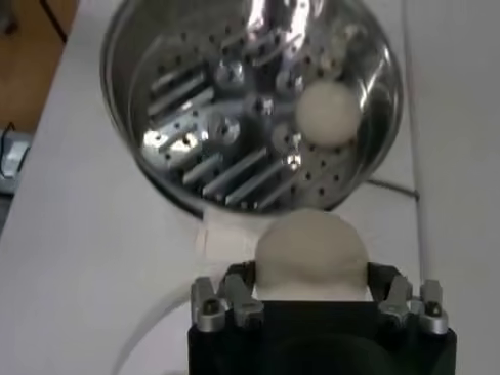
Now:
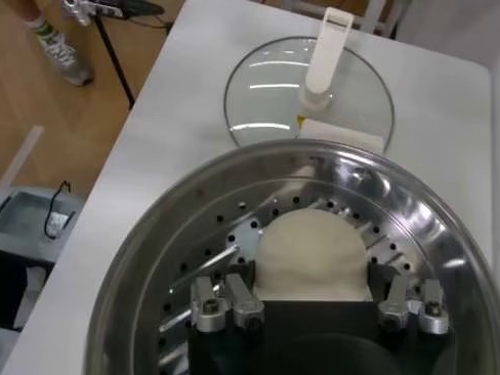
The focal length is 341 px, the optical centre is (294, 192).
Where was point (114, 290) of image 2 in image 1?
[111, 47]
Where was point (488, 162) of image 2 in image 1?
[399, 26]
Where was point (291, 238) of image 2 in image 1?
moved
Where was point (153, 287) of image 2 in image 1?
[136, 80]
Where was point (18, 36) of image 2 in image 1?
out of view
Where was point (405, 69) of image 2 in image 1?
out of view
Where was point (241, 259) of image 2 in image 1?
[203, 63]
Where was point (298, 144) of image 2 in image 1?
out of view
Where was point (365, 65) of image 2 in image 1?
out of view
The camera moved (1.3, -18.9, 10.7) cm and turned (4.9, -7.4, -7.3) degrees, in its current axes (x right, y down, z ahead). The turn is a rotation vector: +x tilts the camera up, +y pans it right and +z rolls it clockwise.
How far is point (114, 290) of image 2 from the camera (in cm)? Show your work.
Match in image 1: (111, 47)
Lens distortion: small
Corrected for the turn = (111, 47) rotated by (-4.9, 7.4, 7.3) degrees = (185, 70)
Parallax in y = 70 - 290 = -220 px
Pixels from centre = 70 - 192 = -122 px
Depth = (focal length * move down - pixels from centre * move ahead) / parallax = (341 * (-18.9) - (-122) * 10.7) / (-220) = (-6444.9 - (-1305.4)) / (-220) = -5139.5 / (-220) = 23.4 cm
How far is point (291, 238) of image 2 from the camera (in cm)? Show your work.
Match in image 1: it moved, so can't triangulate
Estimated depth ~ 23.6 cm
